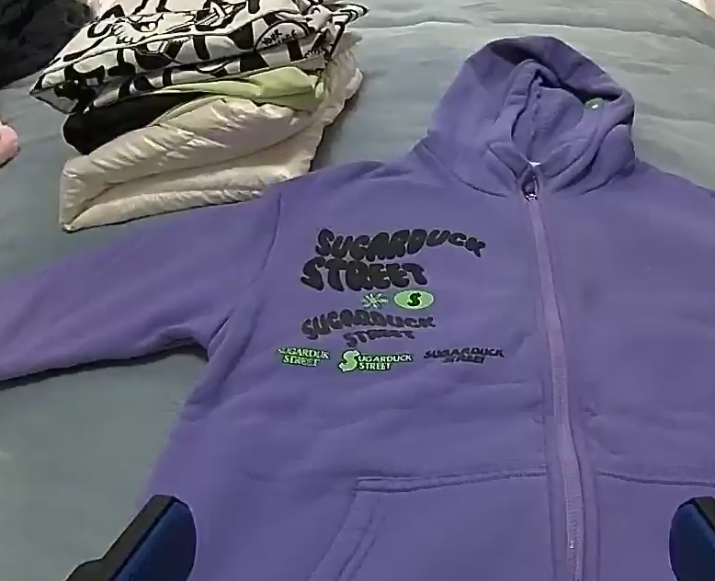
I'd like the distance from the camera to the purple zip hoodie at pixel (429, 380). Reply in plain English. Looks like 34.1 cm.
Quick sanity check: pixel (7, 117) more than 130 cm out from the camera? No
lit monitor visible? No
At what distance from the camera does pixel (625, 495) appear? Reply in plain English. 26.2 cm or so.
